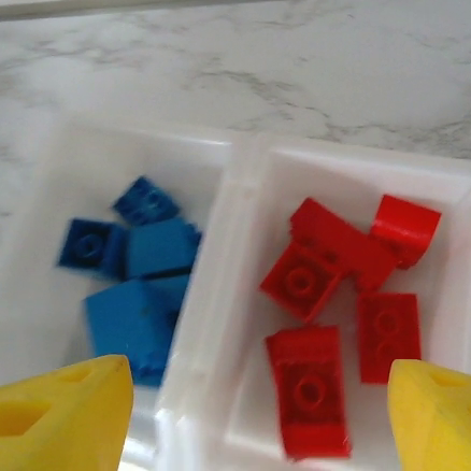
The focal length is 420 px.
**Rotate the picture so its right edge becomes the top. Is the blue bricks located at (134, 267) now below or above the red bricks located at (339, 267)?
A) above
B) below**
B

**Suppose the image were accidentally flipped top-to-bottom. On which side of centre would the red bricks located at (339, 267) then be, left or right?
A) left
B) right**
B

